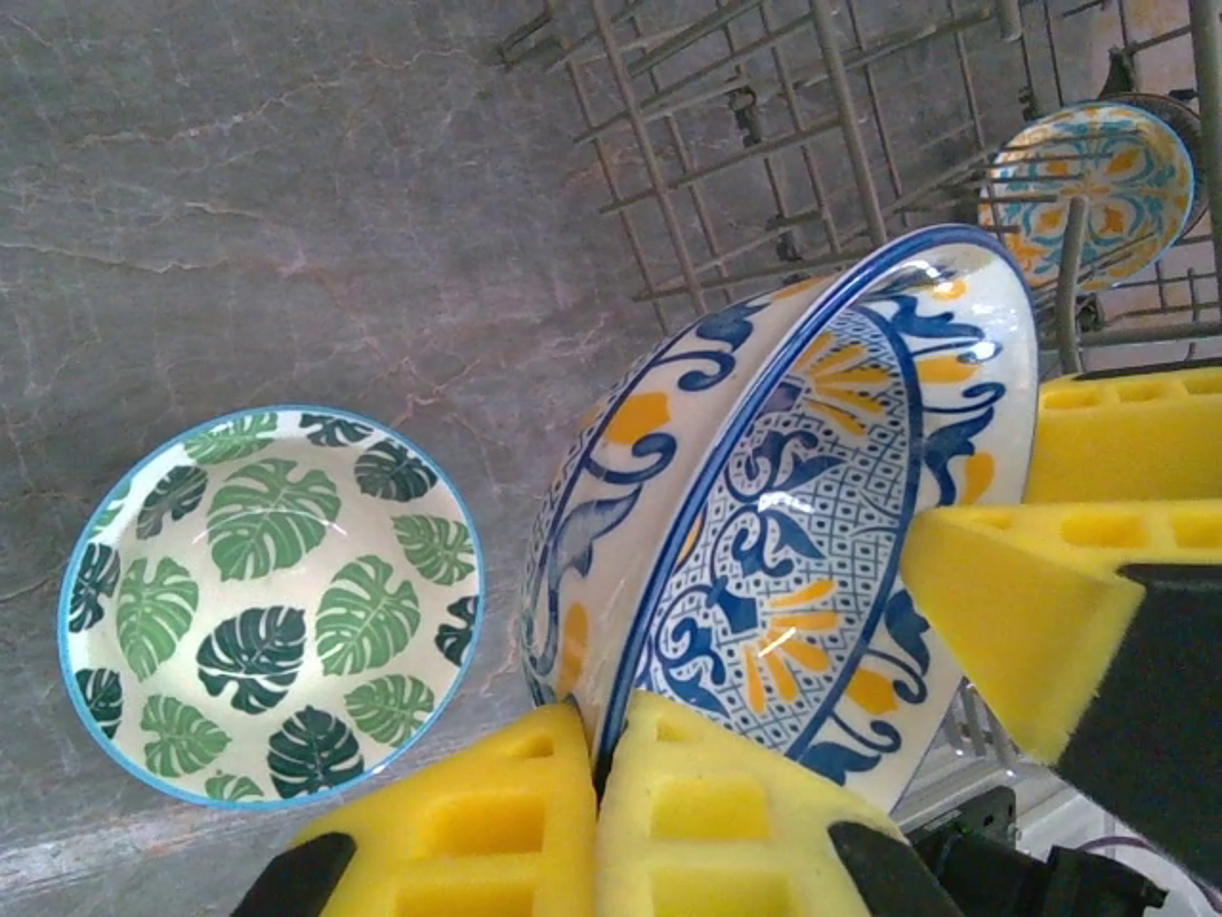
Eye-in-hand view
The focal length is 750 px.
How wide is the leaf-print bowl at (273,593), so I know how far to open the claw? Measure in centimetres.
Approximately 12.2 centimetres.
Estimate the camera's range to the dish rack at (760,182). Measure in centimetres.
It's roughly 42.6 centimetres from the lens.
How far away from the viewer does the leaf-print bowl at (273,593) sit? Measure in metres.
The depth is 0.266 metres.
